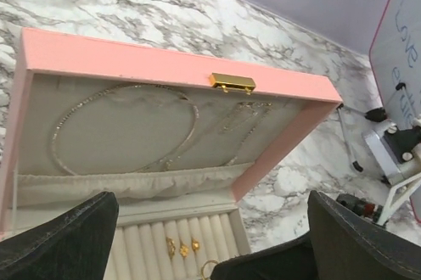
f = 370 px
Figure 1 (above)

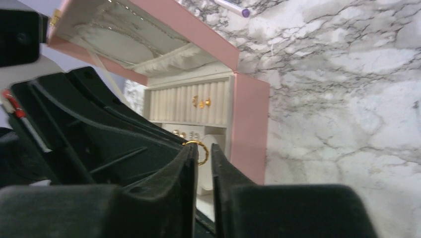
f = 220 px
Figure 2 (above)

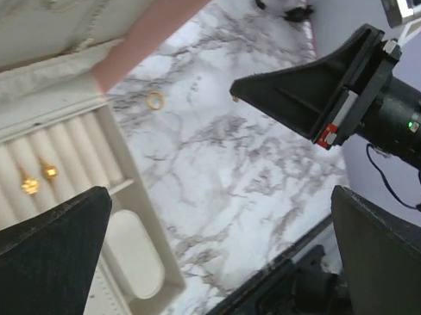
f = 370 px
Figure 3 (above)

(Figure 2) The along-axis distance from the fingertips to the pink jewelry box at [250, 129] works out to 9.3 cm.
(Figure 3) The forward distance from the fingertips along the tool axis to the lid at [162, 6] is 11.1 cm.
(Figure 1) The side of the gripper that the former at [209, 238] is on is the left.
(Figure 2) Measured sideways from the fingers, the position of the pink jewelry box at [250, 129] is 5.7 cm right.
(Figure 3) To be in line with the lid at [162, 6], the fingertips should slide 3.3 cm left.
